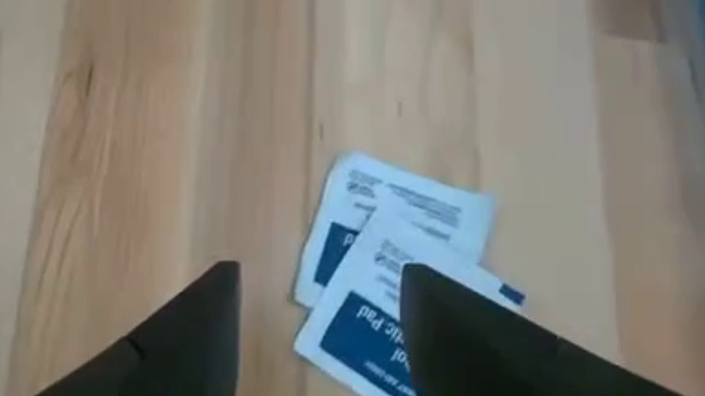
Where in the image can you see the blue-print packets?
[389, 289]

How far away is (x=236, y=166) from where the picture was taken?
0.565 ft

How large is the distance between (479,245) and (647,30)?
0.356 feet

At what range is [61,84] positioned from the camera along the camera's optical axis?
0.16 meters

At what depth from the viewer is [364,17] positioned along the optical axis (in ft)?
0.65

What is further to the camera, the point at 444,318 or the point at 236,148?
the point at 236,148

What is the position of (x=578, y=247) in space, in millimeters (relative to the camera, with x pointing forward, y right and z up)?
(197, 69, -15)

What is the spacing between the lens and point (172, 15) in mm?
178

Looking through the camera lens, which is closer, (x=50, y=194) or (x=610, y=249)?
(x=50, y=194)

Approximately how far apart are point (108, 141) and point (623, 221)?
0.536 ft

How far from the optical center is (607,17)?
224 mm

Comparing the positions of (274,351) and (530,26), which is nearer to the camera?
(274,351)

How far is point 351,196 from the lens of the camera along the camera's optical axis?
0.18 m

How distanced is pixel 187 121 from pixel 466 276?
0.10 metres

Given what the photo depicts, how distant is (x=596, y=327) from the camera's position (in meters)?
0.19

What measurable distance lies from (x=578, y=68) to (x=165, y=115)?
141 mm

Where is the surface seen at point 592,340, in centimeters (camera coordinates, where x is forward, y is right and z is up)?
(19.1, 7.1, -4.3)

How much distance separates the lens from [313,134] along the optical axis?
0.595 ft
